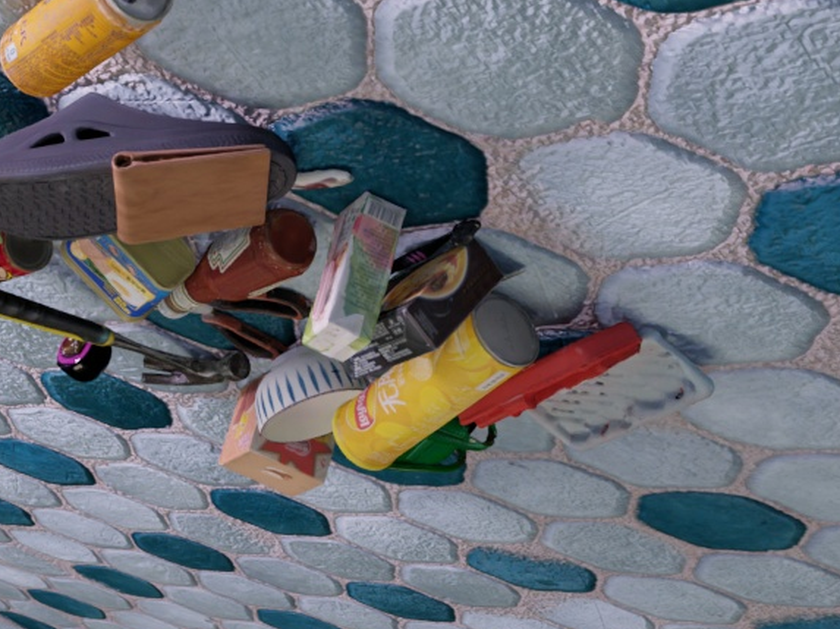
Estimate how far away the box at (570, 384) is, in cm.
116.9
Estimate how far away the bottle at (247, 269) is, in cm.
116.7
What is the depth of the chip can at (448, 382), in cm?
118.0
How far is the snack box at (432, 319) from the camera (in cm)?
108.6
